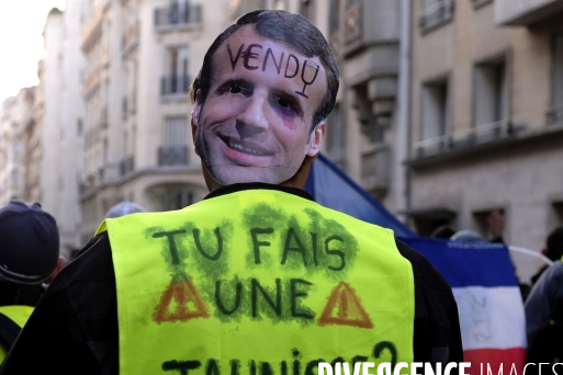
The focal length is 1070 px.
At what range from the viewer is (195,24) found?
132 ft

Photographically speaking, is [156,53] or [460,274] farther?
[156,53]

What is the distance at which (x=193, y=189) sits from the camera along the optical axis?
135ft

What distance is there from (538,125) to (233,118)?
1442 centimetres

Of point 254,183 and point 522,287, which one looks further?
point 522,287

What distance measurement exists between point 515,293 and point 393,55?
53.5 ft

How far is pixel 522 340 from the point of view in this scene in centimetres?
535

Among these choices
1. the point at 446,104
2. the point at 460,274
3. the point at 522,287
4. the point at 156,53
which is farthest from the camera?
the point at 156,53

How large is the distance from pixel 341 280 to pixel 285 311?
141 millimetres

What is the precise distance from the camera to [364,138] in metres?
23.1

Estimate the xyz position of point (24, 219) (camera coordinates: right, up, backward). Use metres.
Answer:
(-0.87, -0.11, -3.61)

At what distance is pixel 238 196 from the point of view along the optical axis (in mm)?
2129

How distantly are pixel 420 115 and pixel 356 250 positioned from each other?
731 inches

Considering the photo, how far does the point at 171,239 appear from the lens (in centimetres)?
202

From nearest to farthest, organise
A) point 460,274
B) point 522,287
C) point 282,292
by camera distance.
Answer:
point 282,292 → point 460,274 → point 522,287

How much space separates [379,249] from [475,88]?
16.5 m

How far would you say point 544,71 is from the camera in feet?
52.2

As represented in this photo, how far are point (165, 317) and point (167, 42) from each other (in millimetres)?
39561

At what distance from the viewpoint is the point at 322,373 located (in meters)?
1.98

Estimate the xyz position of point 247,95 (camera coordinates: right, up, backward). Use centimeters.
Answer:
(-7, 20, -231)

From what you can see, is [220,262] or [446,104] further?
[446,104]

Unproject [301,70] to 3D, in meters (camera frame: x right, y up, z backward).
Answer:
(0.04, 0.25, -2.31)

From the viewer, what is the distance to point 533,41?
16.3 metres
